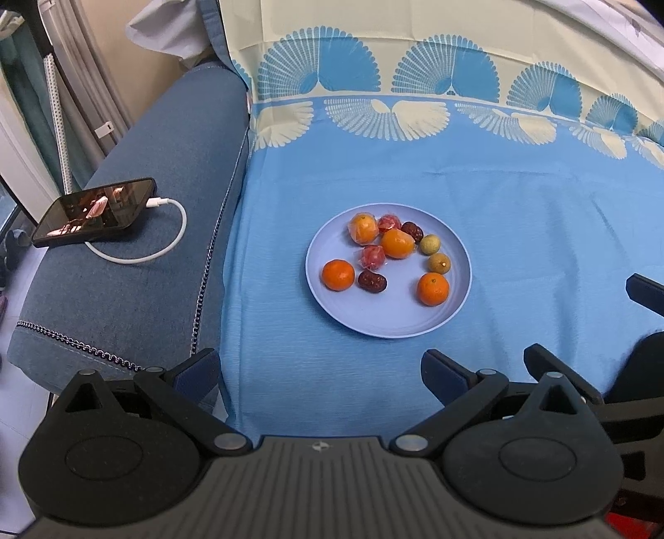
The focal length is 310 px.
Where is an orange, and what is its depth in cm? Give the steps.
Position in the image: (398, 244)
Edge pixels: (381, 236), (411, 254)
Apparent size = √((411 − 381)² + (254 − 236)²) = 35 px
Actual size ≈ 4.3 cm
Distance from the camera = focal length × actual size / apparent size = 310 × 4.3 / 35 = 38.1 cm
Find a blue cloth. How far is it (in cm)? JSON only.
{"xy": [518, 216], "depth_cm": 40.9}
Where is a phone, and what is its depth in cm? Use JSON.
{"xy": [93, 210], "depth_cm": 24.9}
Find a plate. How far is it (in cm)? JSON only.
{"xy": [389, 324], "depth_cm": 33.5}
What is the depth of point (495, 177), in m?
0.462
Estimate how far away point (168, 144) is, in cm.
35.3
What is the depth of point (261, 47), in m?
0.500
